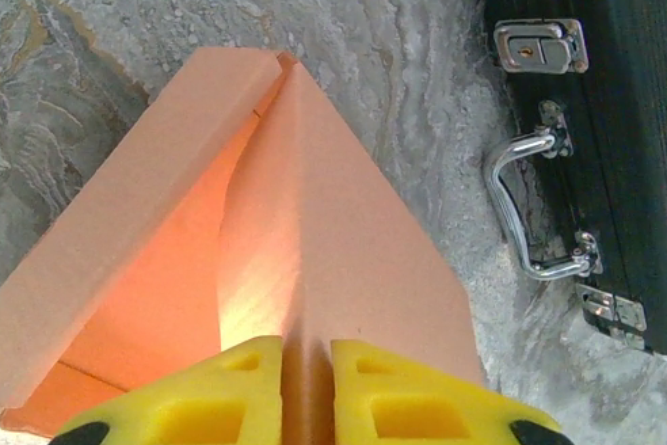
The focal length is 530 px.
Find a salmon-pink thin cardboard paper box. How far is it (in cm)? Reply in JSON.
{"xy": [239, 220], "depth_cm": 12.9}
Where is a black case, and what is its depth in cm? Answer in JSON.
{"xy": [618, 71], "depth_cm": 22.8}
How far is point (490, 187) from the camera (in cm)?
28.2
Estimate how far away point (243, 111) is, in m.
0.124
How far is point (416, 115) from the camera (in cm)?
24.7
